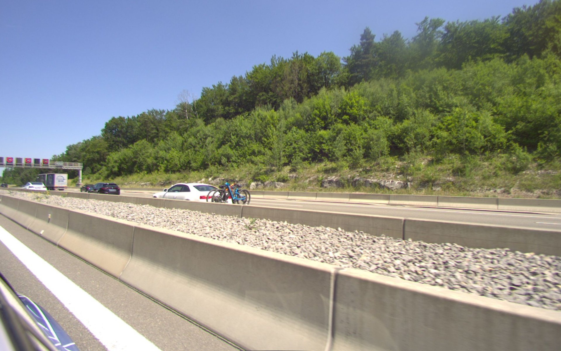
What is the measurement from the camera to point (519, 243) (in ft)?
10.9

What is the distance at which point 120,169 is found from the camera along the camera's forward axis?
7959 centimetres

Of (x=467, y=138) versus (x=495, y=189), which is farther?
(x=467, y=138)

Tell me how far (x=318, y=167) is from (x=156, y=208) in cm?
3108

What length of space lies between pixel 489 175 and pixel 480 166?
2019 millimetres

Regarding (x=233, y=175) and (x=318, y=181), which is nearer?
(x=318, y=181)

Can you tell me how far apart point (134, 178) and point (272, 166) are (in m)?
43.8

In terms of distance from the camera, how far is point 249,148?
49696 millimetres

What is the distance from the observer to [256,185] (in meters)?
40.8

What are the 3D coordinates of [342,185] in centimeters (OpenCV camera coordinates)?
(744, 121, 3272)

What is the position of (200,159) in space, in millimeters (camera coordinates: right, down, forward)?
(-15022, -2821, 57890)

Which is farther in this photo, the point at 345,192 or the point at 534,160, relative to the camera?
the point at 345,192

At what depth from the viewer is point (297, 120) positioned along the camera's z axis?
46.6 meters

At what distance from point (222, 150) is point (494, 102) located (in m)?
40.5

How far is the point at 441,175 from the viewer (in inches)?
1056

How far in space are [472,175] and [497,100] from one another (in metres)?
11.3

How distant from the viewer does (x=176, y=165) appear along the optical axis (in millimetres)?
61631

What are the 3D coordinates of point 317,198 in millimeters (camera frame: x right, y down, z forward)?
(3998, 2220, 28038)

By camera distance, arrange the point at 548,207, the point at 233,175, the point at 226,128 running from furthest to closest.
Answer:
the point at 226,128 > the point at 233,175 > the point at 548,207

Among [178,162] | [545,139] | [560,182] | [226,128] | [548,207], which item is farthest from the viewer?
[178,162]

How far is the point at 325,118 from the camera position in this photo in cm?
4254

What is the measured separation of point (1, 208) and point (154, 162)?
57204mm

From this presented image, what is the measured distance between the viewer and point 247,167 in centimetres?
4694
